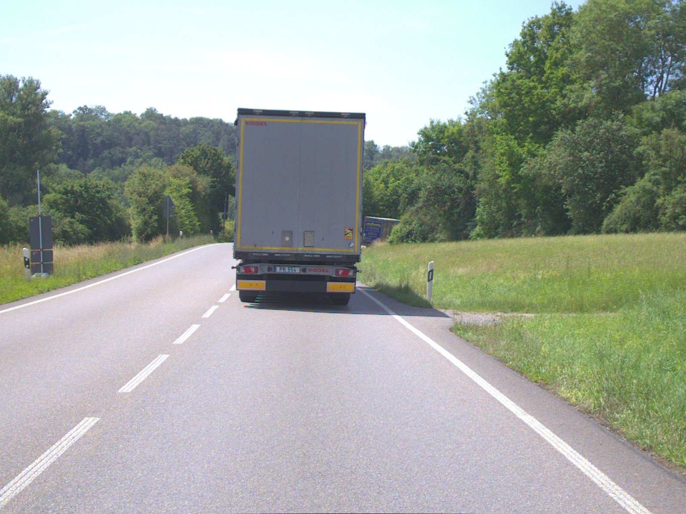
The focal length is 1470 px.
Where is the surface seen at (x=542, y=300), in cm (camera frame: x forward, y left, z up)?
(3218, -437, -94)

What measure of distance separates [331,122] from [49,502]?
22.7m

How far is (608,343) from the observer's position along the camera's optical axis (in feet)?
66.9

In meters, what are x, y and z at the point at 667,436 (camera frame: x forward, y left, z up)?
(11.16, -2.47, -1.36)

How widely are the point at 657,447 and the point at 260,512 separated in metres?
3.94

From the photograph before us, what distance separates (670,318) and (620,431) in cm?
1123

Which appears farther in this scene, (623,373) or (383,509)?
(623,373)

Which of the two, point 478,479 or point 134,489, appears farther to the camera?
point 478,479

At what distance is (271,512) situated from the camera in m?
8.15

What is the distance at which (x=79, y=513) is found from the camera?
801 centimetres

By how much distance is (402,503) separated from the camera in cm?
847

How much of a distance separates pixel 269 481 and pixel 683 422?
4427 mm

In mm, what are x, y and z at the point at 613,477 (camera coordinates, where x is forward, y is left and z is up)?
(9583, -1766, -1430)

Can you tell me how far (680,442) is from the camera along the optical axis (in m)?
10.9

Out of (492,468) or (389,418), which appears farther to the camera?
(389,418)

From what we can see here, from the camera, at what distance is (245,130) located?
28118 millimetres

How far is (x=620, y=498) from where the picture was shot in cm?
878

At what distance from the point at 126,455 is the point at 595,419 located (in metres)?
4.60

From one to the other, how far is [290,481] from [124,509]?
1.38 m

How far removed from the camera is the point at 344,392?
47.1 feet

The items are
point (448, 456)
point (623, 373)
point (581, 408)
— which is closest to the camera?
point (448, 456)

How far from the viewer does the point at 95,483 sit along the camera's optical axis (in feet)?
29.9

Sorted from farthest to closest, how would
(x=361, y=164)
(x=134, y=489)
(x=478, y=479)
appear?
(x=361, y=164) > (x=478, y=479) > (x=134, y=489)
